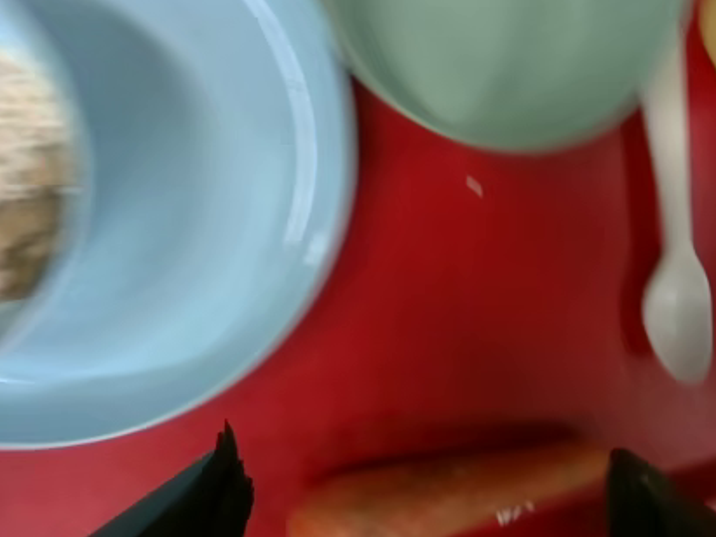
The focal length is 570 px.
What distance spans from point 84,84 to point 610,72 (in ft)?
0.593

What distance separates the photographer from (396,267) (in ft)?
0.706

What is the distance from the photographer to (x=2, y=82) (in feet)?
0.611

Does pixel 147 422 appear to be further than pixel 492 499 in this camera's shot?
No

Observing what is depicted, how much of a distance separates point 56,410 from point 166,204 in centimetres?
7.5

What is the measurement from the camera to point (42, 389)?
196 mm

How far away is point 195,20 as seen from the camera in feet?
0.624

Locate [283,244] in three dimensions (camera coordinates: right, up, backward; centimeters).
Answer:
(-2.6, 0.8, -20.5)

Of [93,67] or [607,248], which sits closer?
[93,67]

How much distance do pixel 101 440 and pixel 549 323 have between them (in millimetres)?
169

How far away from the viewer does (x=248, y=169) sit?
7.87 inches

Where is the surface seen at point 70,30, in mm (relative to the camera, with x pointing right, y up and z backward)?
(-88, 74, -187)

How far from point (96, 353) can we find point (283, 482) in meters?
0.082

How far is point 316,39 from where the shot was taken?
0.632 feet

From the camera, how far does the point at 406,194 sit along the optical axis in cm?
21.2

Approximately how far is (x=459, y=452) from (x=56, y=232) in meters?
0.168

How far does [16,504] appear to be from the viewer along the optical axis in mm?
206

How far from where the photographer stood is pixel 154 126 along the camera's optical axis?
0.639ft

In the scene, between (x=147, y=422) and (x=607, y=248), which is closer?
(x=147, y=422)

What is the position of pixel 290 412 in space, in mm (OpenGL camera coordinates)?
(-25, -54, -217)

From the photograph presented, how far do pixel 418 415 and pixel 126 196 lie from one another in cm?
13.3
